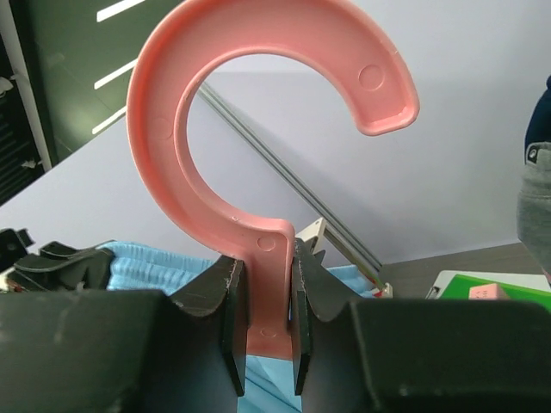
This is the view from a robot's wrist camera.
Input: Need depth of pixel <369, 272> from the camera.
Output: 98.9 centimetres, roughly.
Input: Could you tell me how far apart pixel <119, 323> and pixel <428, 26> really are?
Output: 73.2 centimetres
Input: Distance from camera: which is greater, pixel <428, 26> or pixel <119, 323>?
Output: My answer is pixel <428, 26>.
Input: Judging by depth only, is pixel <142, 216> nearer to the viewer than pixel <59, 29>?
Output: Yep
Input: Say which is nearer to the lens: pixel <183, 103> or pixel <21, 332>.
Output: Pretty sure it's pixel <21, 332>.
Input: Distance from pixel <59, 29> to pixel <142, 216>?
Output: My estimate is 187.6 centimetres.
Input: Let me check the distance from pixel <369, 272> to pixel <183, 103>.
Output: Looks like 97.1 centimetres.
